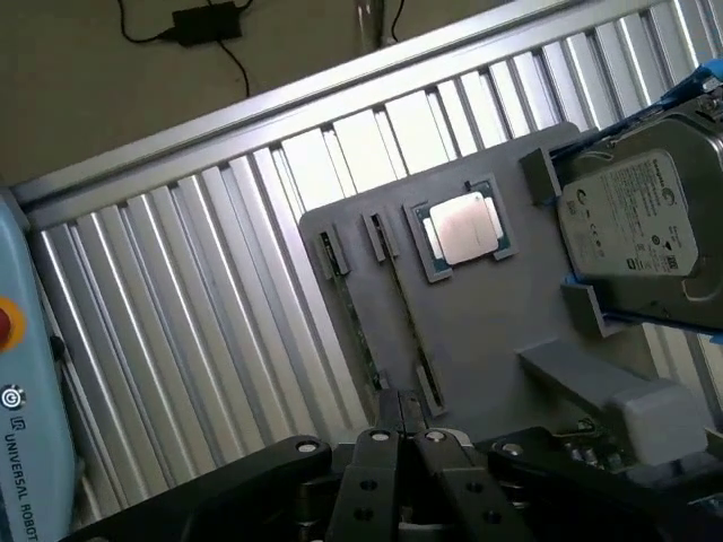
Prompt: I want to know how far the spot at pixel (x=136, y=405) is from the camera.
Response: Looks like 0.331 m.

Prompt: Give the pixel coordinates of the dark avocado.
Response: This photo doesn't show any dark avocado.

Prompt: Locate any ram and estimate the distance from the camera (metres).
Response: (x=358, y=330), 0.310 m

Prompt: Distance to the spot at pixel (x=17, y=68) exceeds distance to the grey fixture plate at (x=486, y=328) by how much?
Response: 0.897 m.

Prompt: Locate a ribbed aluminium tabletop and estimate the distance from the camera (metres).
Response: (x=205, y=317), 0.329 m

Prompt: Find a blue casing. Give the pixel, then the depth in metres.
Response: (x=25, y=374), 0.288 m

